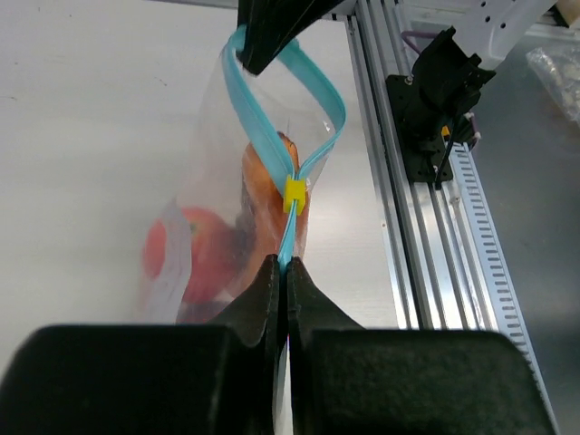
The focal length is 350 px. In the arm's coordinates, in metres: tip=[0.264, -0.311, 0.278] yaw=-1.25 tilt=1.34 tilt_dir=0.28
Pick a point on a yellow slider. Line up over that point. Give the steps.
Yellow slider: at (294, 194)
Spot straight below the gripper: (286, 266)
Error right in the picture ≈ 0.000 m
Error up in the picture ≈ 0.025 m
Picture right, in the arm's axes = (cos(yaw), sin(yaw)) = (cos(-1.25), sin(-1.25)) = (0.315, -0.949)
Picture up, in the arm's axes = (-sin(yaw), cos(yaw)) = (0.949, 0.315)
Move = error right * picture right + error up * picture up = 0.000 * (0.315, -0.949) + 0.025 * (0.949, 0.315) = (0.024, 0.008) m
New position = tip + move = (0.264, -0.311) + (0.024, 0.008) = (0.288, -0.303) m
Distance to move = sqrt(0.024^2 + 0.008^2) = 0.025 m
Already lined up (within 0.02 m)? 0.025 >= 0.02, so no
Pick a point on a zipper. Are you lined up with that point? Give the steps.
Zipper: at (256, 127)
Spot straight below the gripper: (286, 266)
Error right in the picture ≈ -0.017 m
Error up in the picture ≈ 0.058 m
Picture right, in the arm's axes = (cos(yaw), sin(yaw)) = (cos(-1.25), sin(-1.25)) = (0.315, -0.949)
Picture up, in the arm's axes = (-sin(yaw), cos(yaw)) = (0.949, 0.315)
Move = error right * picture right + error up * picture up = -0.017 * (0.315, -0.949) + 0.058 * (0.949, 0.315) = (0.050, 0.034) m
New position = tip + move = (0.264, -0.311) + (0.050, 0.034) = (0.314, -0.277) m
Distance to move = sqrt(0.050^2 + 0.034^2) = 0.060 m
Lined up (within 0.02 m)? 0.060 >= 0.02, so no
